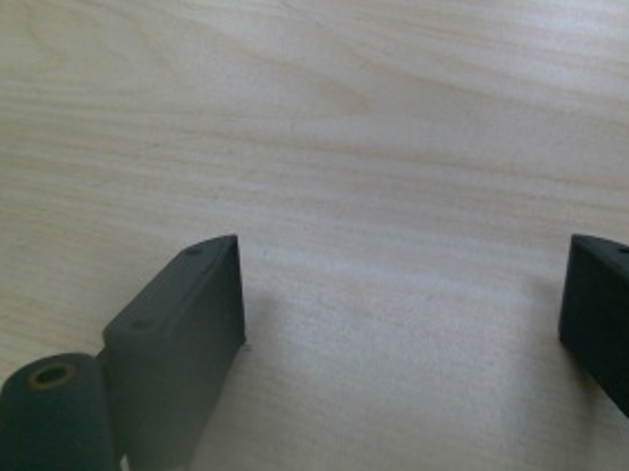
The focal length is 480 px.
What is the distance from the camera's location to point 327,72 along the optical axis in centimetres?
14.2

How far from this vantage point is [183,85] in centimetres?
14.5

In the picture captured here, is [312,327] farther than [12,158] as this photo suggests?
No

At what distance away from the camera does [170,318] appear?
0.069 m

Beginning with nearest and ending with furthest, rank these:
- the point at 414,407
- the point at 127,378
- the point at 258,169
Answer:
1. the point at 127,378
2. the point at 414,407
3. the point at 258,169

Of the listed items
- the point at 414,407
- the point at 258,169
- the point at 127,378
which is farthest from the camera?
the point at 258,169

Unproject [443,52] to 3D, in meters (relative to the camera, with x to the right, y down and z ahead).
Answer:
(0.039, -0.055, 0.141)

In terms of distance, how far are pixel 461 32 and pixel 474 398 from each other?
0.107 meters

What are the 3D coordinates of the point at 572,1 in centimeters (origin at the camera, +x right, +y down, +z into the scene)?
(8.1, -7.4, 14.4)

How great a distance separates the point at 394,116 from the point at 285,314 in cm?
6.2

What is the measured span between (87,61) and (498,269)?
0.446 ft

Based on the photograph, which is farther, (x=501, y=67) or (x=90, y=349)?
(x=501, y=67)

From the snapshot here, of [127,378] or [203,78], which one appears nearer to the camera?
[127,378]

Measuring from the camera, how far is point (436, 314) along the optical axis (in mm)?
108

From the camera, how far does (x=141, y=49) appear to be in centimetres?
15.4

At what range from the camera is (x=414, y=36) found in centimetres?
14.5

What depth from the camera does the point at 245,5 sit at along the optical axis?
0.517 feet

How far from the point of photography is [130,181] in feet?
0.435

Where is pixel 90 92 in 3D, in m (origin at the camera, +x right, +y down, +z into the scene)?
(-0.066, -0.042, 0.148)

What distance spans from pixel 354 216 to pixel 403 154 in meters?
0.023

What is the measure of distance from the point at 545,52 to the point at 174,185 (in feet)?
0.371

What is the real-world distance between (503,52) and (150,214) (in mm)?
110

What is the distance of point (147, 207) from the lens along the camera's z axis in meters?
0.129
